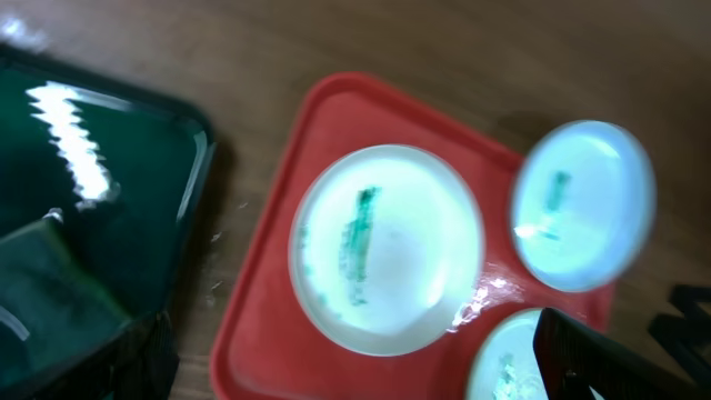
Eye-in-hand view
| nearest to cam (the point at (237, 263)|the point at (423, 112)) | point at (237, 263) |
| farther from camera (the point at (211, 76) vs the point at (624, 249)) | point at (624, 249) |
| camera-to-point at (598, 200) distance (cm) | 41 |
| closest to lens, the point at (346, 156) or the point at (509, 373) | point at (346, 156) |
